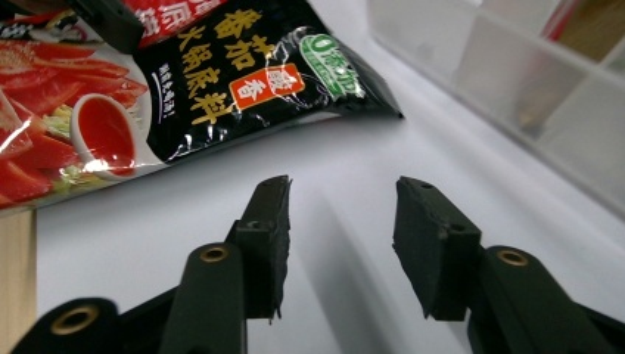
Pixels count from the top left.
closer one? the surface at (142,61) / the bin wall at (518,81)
The bin wall at (518,81)
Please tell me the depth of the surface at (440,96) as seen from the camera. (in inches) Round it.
Roughly 7 inches
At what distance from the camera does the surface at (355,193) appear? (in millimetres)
Roughly 148 millimetres
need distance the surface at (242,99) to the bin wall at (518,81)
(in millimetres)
Roughly 117 millimetres
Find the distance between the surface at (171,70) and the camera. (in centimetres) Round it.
Roughly 17 centimetres
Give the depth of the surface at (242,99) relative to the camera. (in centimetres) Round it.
Roughly 15 centimetres
